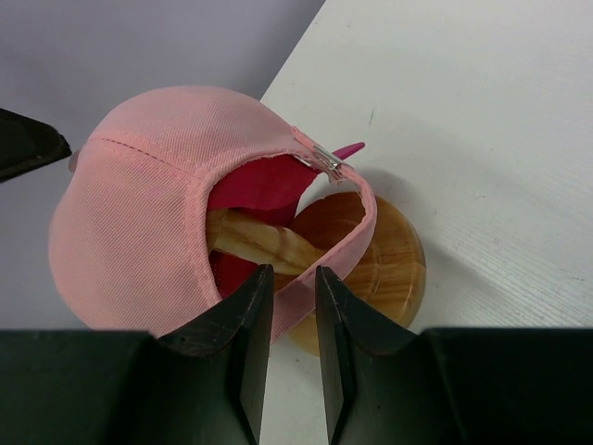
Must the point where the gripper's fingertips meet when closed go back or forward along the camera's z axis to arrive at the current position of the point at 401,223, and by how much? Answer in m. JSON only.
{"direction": "forward", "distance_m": 0.159}

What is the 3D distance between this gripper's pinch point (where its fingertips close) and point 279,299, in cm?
1.8

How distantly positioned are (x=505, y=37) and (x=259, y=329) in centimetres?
35.5

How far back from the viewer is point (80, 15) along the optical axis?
15.69 inches

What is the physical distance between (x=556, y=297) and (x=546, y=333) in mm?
262

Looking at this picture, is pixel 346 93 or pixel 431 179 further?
pixel 346 93

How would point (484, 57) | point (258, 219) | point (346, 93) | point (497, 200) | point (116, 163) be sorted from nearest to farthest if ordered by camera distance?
point (116, 163) → point (258, 219) → point (497, 200) → point (484, 57) → point (346, 93)

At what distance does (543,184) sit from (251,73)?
0.42 m

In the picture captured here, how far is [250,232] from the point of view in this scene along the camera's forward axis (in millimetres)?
236

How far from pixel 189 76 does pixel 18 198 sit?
271mm

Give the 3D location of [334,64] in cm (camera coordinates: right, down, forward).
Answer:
(5.0, -19.4, 44.9)

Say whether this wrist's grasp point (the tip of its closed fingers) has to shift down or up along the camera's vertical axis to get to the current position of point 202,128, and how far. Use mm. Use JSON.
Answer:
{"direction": "up", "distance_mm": 58}

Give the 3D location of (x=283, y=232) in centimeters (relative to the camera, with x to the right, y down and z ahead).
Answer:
(-0.8, 0.8, 26.3)

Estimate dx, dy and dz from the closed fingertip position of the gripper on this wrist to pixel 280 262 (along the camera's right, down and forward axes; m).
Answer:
(-0.007, 0.011, 0.111)

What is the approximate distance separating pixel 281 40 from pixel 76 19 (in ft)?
0.88

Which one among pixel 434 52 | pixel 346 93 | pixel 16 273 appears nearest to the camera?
pixel 434 52

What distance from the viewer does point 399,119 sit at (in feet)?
1.20

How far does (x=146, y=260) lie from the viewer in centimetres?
14.8

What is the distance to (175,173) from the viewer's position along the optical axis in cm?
14.3

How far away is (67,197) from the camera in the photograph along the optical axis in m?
0.15

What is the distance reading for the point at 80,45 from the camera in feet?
1.35

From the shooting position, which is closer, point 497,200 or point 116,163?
point 116,163

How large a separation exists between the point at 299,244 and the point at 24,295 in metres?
0.48

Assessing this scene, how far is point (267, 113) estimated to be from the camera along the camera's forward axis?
0.19 m

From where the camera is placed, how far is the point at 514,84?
0.998 ft

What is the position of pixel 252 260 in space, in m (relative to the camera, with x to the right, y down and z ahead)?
(-0.029, 0.026, 0.248)
